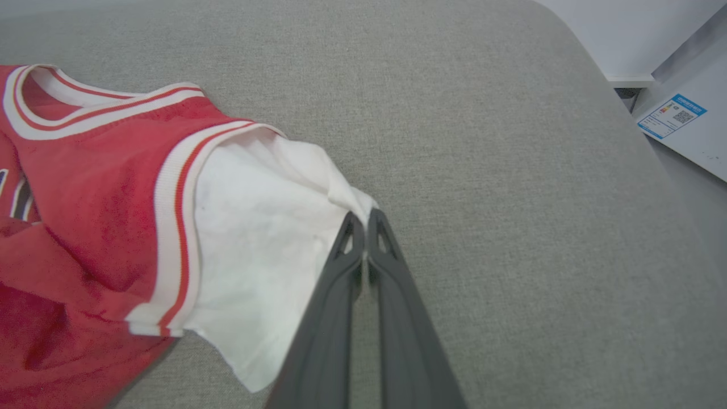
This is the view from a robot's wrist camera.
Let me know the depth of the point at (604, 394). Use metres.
approx. 0.146m

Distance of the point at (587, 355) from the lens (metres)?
approx. 0.153m

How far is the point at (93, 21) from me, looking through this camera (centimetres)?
approx. 26.6cm

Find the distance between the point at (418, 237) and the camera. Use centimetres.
approx. 17.3cm

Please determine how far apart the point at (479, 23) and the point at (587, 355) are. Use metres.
approx. 0.303m

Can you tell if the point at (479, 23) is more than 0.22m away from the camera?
yep

